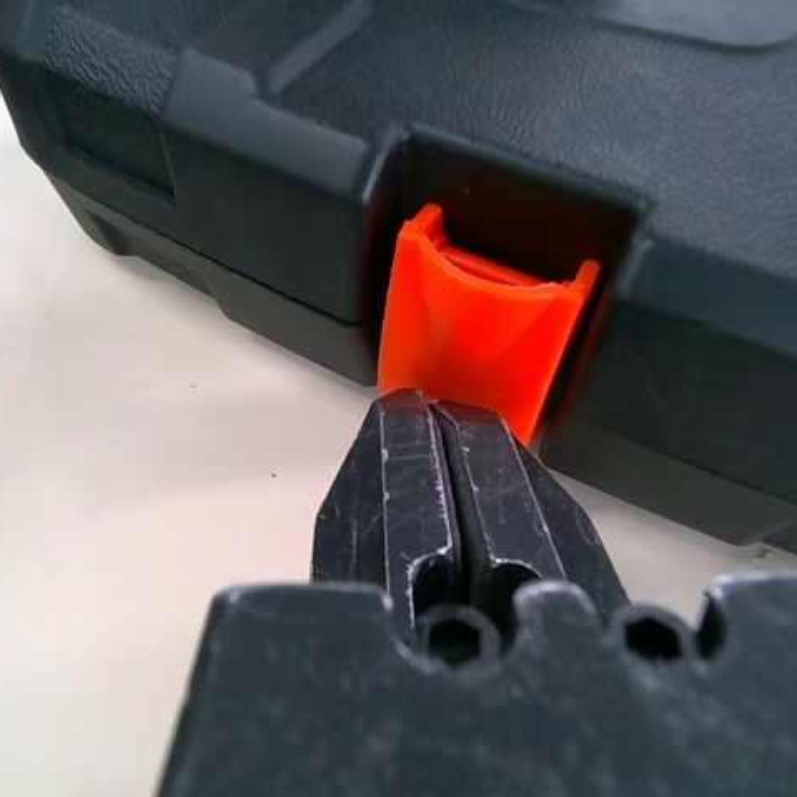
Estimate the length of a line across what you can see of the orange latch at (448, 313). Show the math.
Actual size ≈ 2.6 cm
Edges: (387, 291), (563, 354)
Size in the image = √((563 - 387)² + (354 - 291)²) = 187 px
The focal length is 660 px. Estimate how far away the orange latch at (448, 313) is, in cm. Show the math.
Depth = focal length · actual size / size in the image = 660 · 2.6 / 187 = 9.2 cm
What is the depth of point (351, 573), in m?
0.060
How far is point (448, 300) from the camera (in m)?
0.088
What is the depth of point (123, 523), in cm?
12.7
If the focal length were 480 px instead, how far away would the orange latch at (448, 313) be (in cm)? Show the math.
Depth = focal length · actual size / size in the image = 480 · 2.6 / 187 = 6.7 cm
